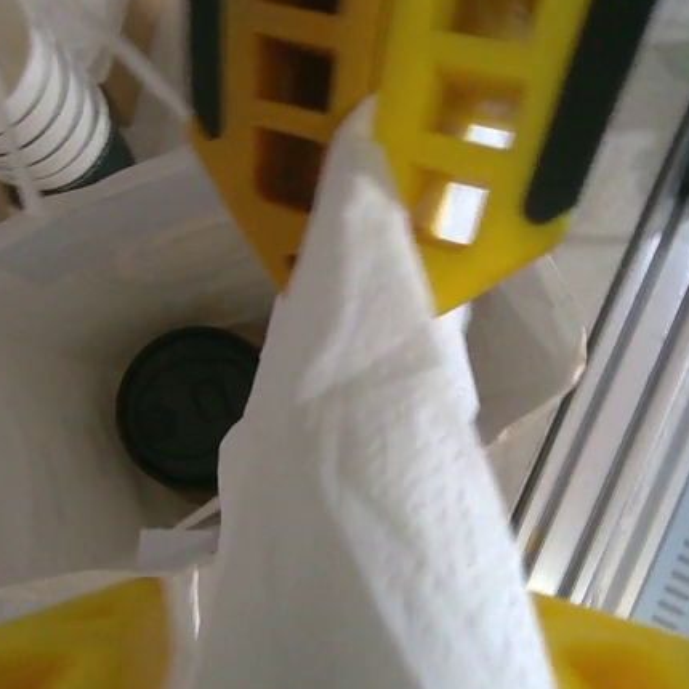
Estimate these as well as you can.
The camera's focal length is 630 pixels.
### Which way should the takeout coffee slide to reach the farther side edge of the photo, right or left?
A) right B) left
A

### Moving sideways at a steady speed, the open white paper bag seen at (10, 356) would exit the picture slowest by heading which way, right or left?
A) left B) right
B

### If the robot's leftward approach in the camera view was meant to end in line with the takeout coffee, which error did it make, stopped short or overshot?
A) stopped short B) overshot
A

